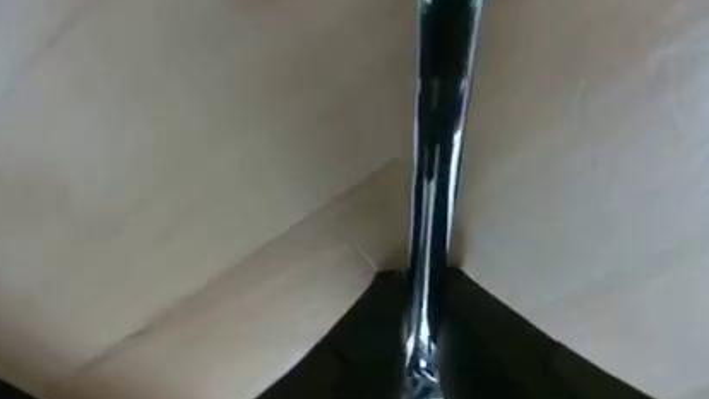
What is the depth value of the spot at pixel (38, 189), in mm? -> 85
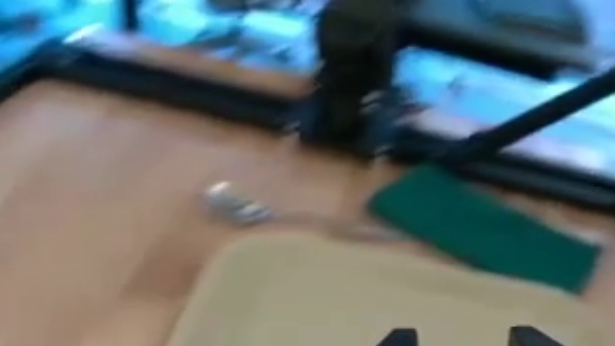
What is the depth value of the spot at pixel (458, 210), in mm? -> 676
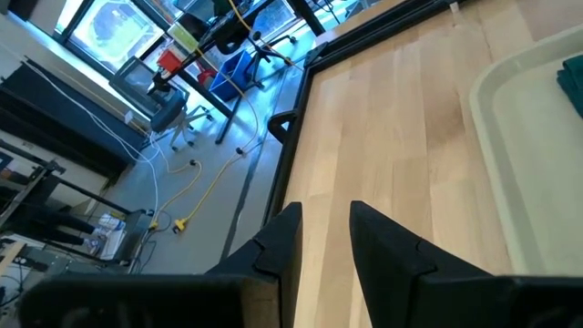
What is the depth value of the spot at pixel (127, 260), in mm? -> 2595
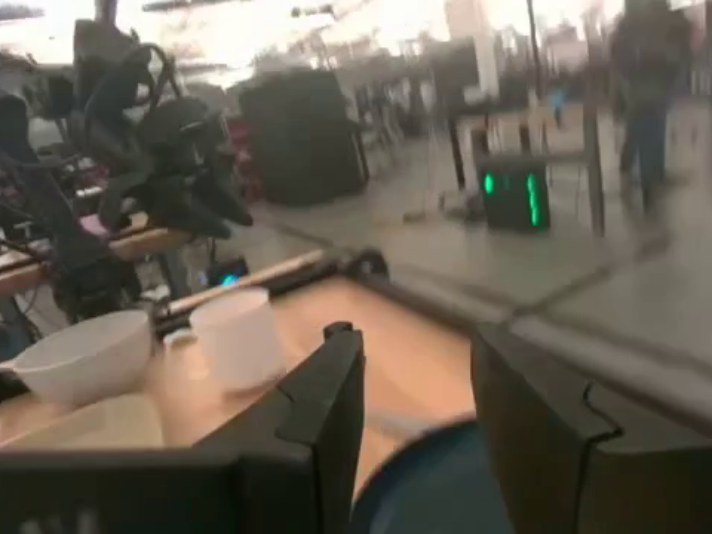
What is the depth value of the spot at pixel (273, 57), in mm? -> 4698
